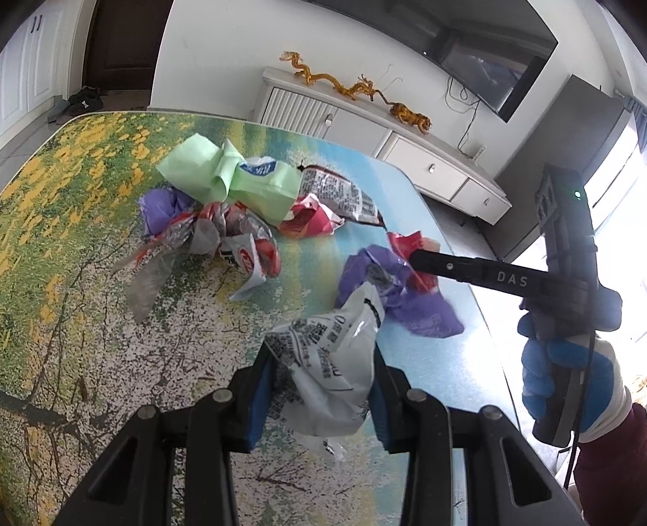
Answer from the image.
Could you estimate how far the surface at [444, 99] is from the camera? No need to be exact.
Maybe 123 centimeters.
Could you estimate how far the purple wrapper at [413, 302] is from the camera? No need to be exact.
Maybe 18 centimeters.
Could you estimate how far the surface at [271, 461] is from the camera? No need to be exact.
Maybe 11 centimeters.
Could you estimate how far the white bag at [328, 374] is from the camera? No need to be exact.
Maybe 9 centimeters.
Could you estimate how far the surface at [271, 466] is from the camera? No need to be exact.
Maybe 11 centimeters.
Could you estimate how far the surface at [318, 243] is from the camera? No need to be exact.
Maybe 23 centimeters.
